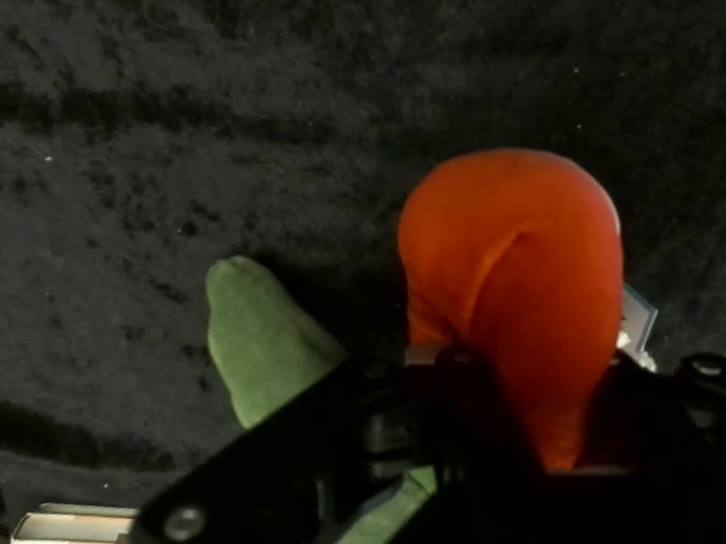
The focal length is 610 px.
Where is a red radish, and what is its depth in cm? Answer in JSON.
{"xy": [514, 229], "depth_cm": 12.6}
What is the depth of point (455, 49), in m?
0.190
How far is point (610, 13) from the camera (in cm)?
18.6
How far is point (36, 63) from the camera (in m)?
0.192
